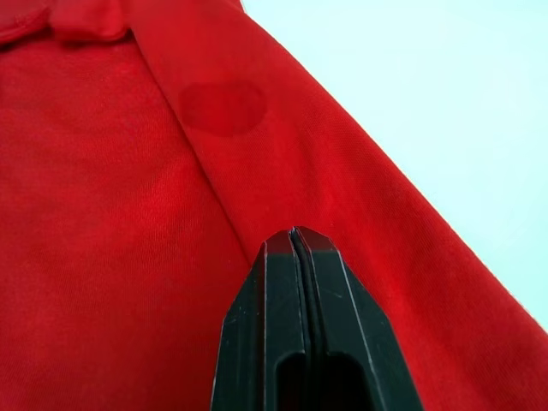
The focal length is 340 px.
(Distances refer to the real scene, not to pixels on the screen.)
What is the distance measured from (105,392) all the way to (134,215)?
0.171 ft

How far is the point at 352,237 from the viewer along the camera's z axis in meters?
0.10

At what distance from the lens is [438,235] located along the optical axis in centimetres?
9.5

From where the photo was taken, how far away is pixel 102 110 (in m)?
0.15

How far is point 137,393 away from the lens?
0.285 ft

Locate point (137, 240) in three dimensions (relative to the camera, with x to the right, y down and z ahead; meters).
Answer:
(-0.044, 0.012, 0.108)

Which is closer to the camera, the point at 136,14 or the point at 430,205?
the point at 430,205

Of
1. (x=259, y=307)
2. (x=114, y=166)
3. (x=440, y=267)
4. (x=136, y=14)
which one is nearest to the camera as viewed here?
(x=259, y=307)

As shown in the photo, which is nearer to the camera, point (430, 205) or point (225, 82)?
point (430, 205)

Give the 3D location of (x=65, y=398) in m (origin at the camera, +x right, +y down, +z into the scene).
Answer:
(-0.054, 0.051, 0.087)

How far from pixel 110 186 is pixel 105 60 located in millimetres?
88

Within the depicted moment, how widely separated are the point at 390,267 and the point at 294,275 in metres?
0.04

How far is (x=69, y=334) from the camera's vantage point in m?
0.10

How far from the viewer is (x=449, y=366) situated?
84mm

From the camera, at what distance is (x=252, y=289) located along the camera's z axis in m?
0.07

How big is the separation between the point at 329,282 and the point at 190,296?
0.166 ft

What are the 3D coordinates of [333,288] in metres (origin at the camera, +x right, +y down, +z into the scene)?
(0.011, 0.017, 0.065)

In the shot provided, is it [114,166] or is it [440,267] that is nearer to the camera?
[440,267]

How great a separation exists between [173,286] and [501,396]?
3.51 inches

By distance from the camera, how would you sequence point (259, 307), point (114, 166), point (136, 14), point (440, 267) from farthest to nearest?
point (136, 14), point (114, 166), point (440, 267), point (259, 307)

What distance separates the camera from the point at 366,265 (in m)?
0.10

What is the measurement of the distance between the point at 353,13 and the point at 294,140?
134mm

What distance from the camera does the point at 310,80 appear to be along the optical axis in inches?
5.31
